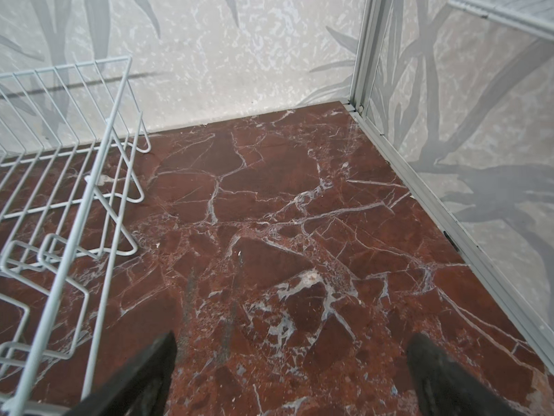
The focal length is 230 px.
The camera is separated from pixel x=58, y=84 by 40.1 cm.
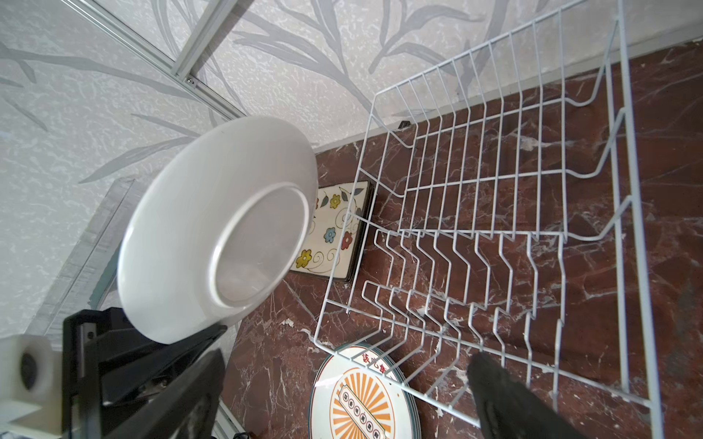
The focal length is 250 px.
The camera is separated from pixel x=342, y=289 by 52.7 cm.
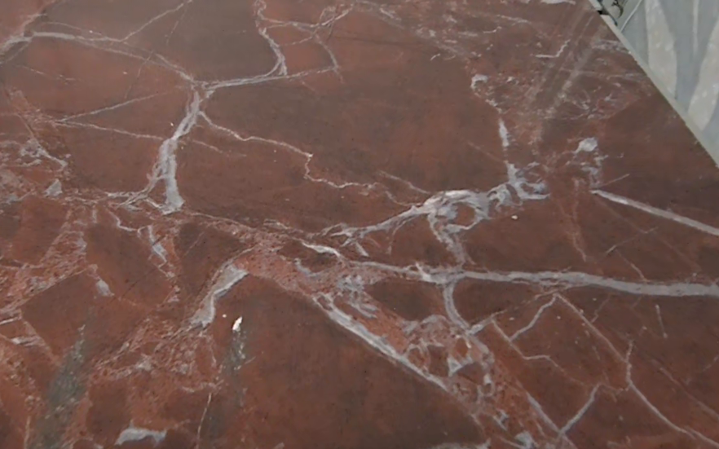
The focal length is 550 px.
The camera is separated from pixel x=707, y=59 by 43.1 cm.
